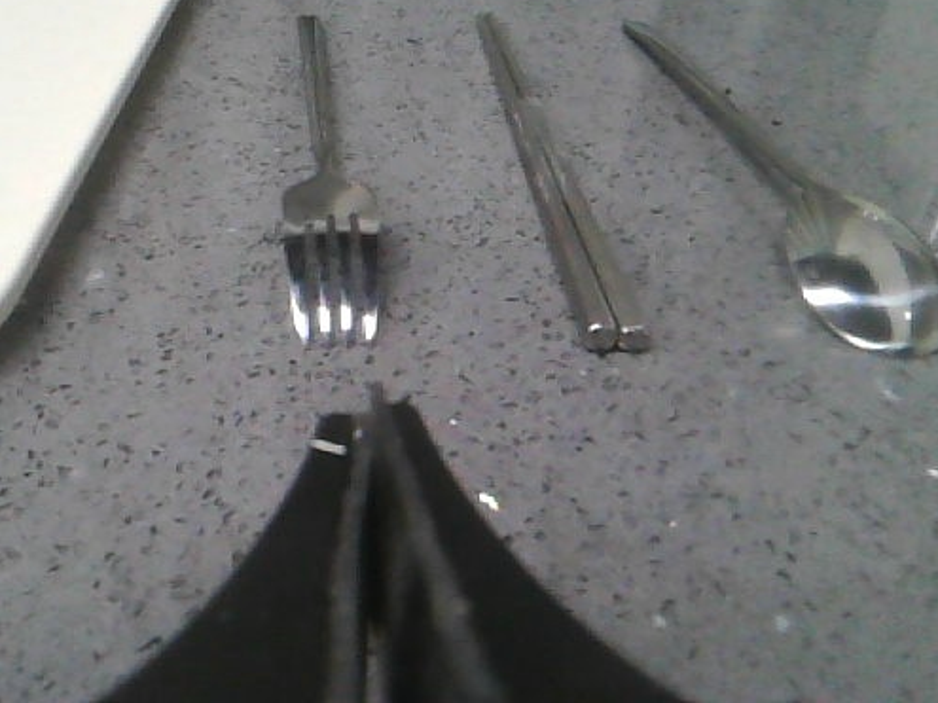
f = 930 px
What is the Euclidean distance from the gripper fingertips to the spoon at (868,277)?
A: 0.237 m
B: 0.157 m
B
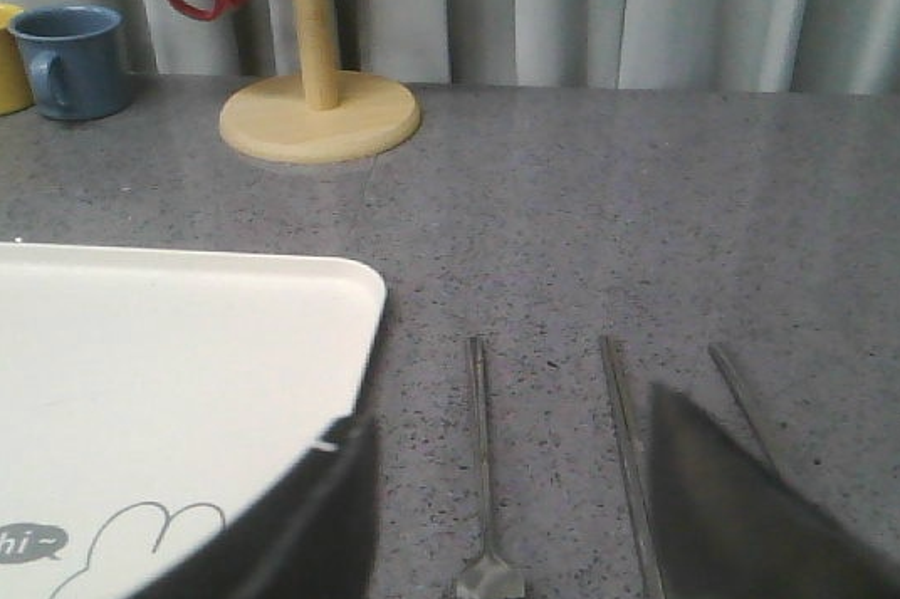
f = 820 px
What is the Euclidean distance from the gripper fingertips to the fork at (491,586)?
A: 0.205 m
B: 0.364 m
A
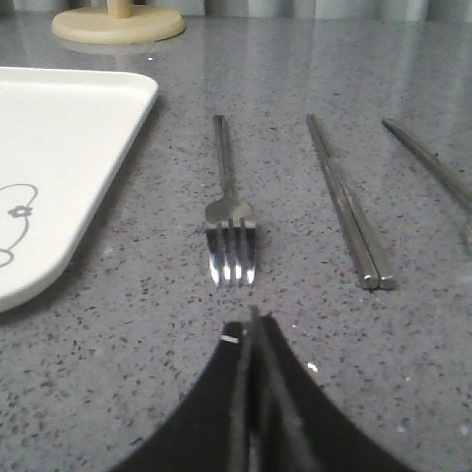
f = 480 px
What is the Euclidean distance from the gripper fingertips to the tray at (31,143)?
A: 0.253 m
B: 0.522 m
A
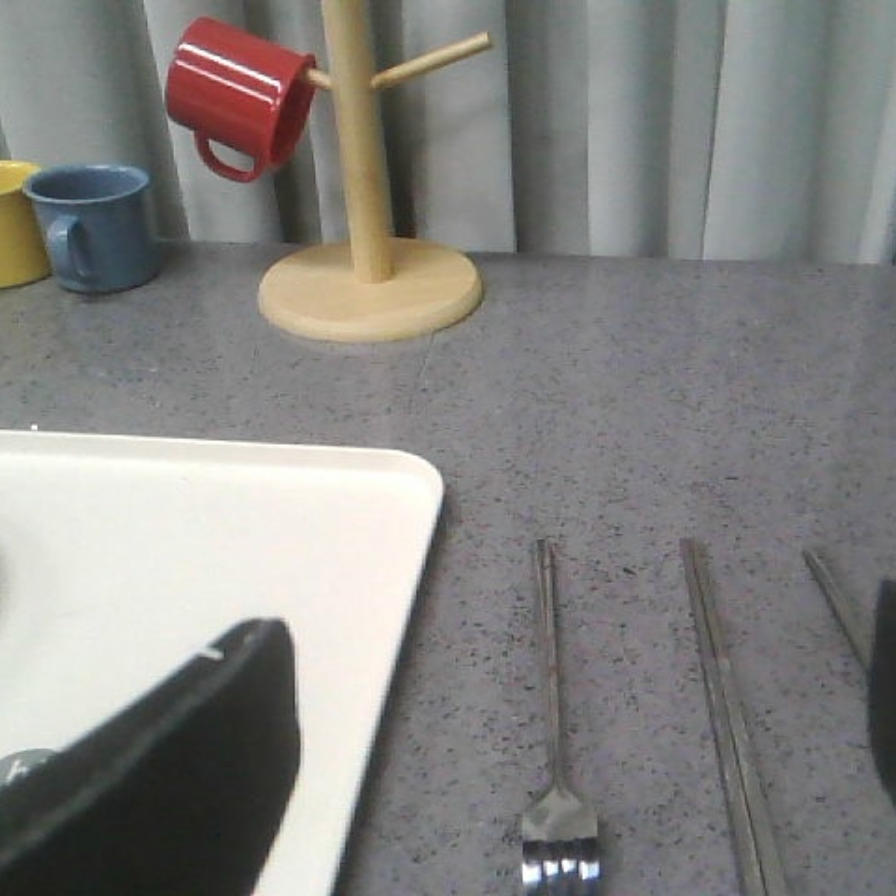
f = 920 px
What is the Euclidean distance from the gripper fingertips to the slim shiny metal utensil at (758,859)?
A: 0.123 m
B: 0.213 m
B
